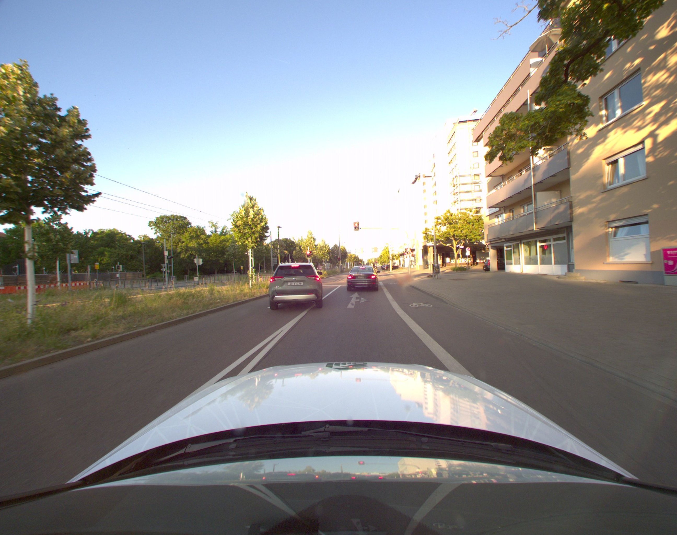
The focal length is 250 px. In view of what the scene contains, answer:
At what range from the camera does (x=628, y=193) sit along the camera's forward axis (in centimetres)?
1024

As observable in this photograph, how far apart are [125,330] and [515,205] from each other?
82.9ft

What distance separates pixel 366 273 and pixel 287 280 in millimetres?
6808

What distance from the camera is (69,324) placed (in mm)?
6118

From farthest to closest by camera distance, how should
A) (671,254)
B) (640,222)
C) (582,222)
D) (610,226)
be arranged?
(582,222) > (610,226) > (640,222) > (671,254)

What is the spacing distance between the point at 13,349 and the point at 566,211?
794 inches

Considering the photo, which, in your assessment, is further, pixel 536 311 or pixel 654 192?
pixel 654 192

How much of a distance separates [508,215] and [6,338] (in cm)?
2782

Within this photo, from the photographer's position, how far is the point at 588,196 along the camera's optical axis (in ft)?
39.9

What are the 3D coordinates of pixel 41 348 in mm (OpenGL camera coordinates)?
(-5380, -1446, -4510)

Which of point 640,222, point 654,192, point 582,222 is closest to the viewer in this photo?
point 654,192

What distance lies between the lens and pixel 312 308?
8.66 meters

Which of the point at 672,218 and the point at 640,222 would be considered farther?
the point at 640,222

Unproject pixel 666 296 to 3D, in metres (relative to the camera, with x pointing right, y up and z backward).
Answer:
(8.99, -0.83, -7.03)

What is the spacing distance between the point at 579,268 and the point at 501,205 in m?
10.7

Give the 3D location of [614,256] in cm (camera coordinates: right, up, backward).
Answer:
(1191, 40, -1112)

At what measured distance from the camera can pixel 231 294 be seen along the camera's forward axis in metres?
11.9

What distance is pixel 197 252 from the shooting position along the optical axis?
65.0 metres

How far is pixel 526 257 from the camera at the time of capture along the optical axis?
20158 millimetres

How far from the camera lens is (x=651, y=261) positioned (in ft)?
31.2

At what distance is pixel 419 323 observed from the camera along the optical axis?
6.32 meters

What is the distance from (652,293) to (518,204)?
49.3ft

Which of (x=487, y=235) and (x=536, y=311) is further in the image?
(x=487, y=235)
